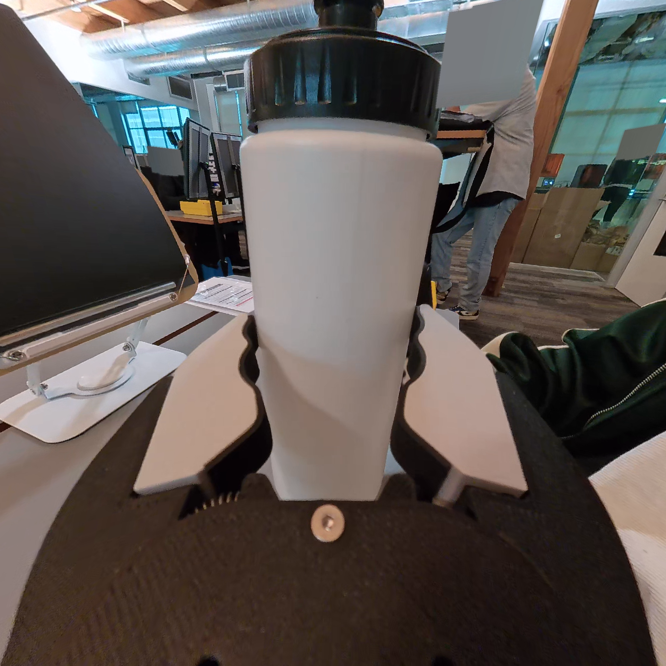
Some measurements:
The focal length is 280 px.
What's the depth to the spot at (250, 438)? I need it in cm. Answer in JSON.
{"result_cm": 7.0}
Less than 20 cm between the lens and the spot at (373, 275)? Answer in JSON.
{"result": true}
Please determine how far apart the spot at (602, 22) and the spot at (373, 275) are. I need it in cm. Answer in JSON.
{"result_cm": 601.1}
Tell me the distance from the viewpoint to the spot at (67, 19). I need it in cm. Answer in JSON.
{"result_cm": 445.2}
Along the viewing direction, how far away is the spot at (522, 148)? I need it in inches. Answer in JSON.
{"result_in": 64.4}
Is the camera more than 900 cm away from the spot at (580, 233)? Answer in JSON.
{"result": false}
